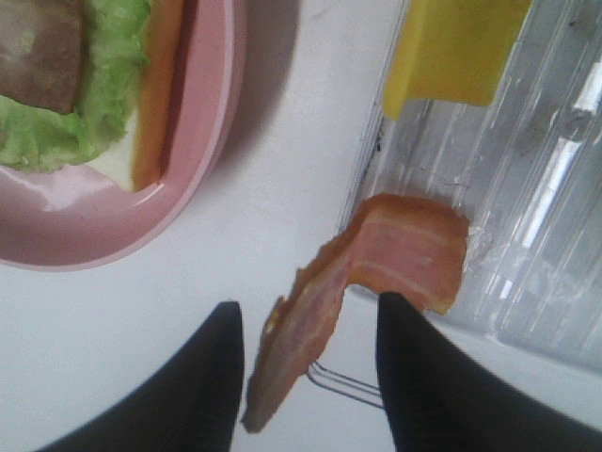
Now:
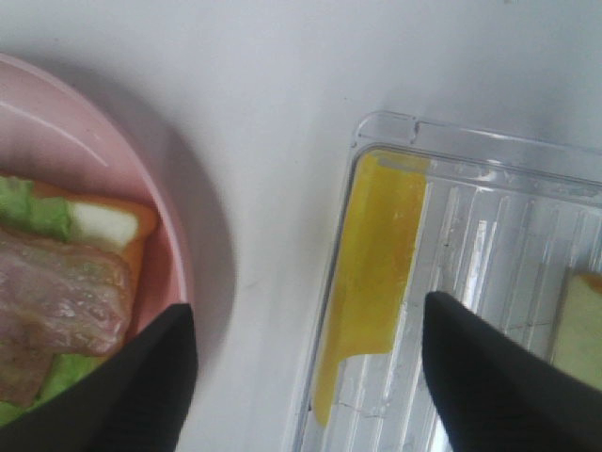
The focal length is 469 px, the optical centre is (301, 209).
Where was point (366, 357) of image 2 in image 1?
[455, 110]
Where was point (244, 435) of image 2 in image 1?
[300, 192]
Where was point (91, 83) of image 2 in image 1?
out of view
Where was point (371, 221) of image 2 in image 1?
out of view
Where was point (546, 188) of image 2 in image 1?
out of view
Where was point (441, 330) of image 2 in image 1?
on the gripper
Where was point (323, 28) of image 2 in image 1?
out of view
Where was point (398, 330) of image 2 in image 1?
[505, 78]
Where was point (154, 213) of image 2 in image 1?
out of view
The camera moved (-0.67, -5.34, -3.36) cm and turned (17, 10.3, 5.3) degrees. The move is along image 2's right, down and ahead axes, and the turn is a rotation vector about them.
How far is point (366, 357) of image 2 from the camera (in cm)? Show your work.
Same point in image 1: (455, 110)
Lens distortion: small
Without the rotation = (455, 110) rotated by (-17, -10.3, -5.3) degrees = (360, 243)
Disparity in y = 243 − 357 = -114 px
Pixels from centre = 243 − 209 = 34 px
Depth = (focal length × move down − pixels from centre × move ahead) / disparity = (469 × (-5.34) − 34 × (-3.36)) / (-114) = (-2504.46 − (-114.24)) / (-114) = -2390.22 / (-114) = 21.0 cm
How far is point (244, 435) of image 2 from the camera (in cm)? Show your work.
Same point in image 1: (300, 192)
Lens distortion: small
Without the rotation = (300, 192) rotated by (-17, -10.3, -5.3) degrees = (218, 339)
Disparity in y = 339 − 435 = -96 px
Pixels from centre = 339 − 209 = 130 px
Depth = (focal length × move down − pixels from centre × move ahead) / disparity = (469 × (-5.34) − 130 × (-3.36)) / (-96) = (-2504.46 − (-436.8)) / (-96) = -2067.66 / (-96) = 21.5 cm
